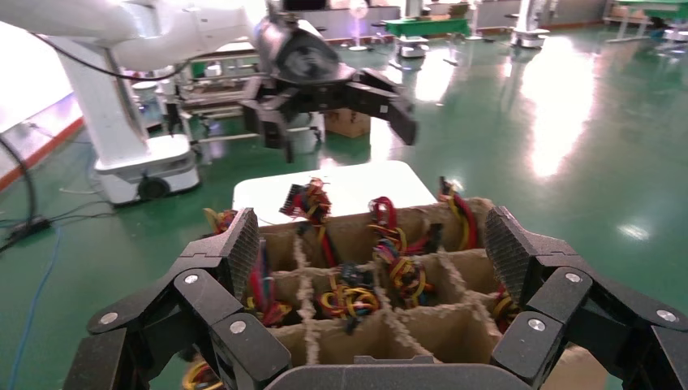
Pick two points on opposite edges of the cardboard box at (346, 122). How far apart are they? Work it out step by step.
Real span ≈ 42.7 cm
Endpoints: (325, 116), (369, 129)
Span in the image = √((369 - 325)² + (129 - 116)²) = 46 px
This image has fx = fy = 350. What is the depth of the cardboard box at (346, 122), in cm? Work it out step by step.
Depth = focal length × real span / span in the image = 350 × 42.7 / 46 = 324.9 cm
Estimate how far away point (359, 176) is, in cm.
115.8
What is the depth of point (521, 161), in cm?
286.1
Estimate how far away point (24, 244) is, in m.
2.08
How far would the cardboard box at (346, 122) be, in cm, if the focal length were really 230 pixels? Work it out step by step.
Depth = focal length × real span / span in the image = 230 × 42.7 / 46 = 213.5 cm
